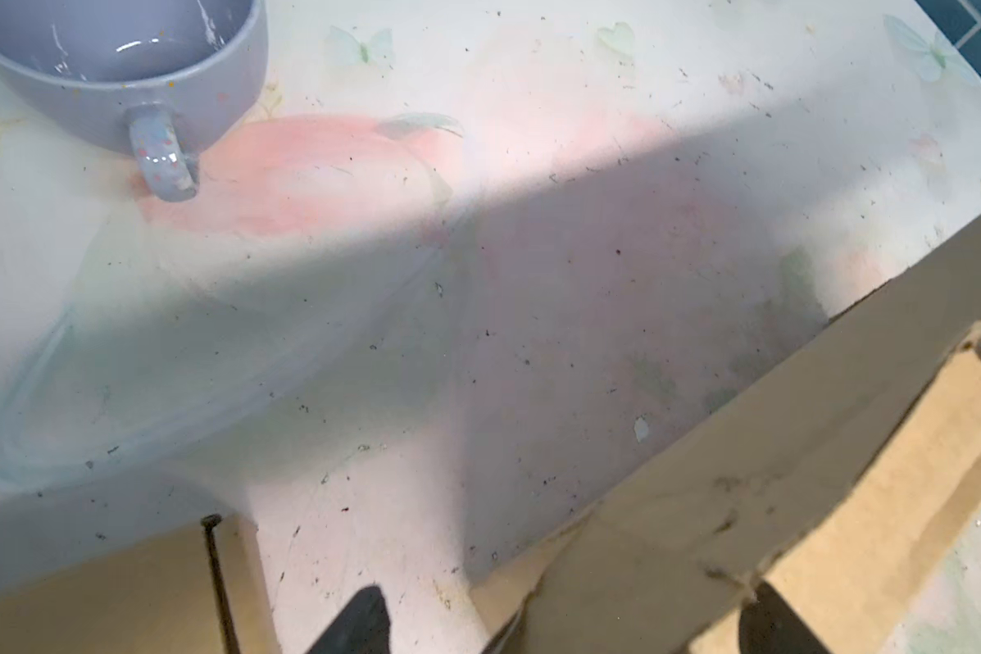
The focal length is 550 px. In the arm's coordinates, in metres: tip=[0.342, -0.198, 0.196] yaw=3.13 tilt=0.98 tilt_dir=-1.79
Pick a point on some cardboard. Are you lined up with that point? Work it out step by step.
Cardboard: at (97, 650)
Going straight down, the gripper lands at: (436, 602)
Gap right in the image ~ -0.112 m
Gap up in the image ~ -0.011 m
Image right, in the arm's axes = (cos(yaw), sin(yaw)) = (cos(3.13), sin(3.13)) = (-1.000, 0.012)
Image up, in the arm's axes = (-sin(yaw), cos(yaw)) = (-0.012, -1.000)
Move = gap right * image right + gap up * image up = -0.112 * (-1.000, 0.012) + (-0.011) * (-0.012, -1.000) = (0.112, 0.010) m
New position = tip + move = (0.342, -0.198) + (0.112, 0.010) = (0.454, -0.188) m
Length of the move = sqrt(0.112**2 + 0.010**2) = 0.112 m
Lined up (within 0.02 m)? 0.112 >= 0.02, so no
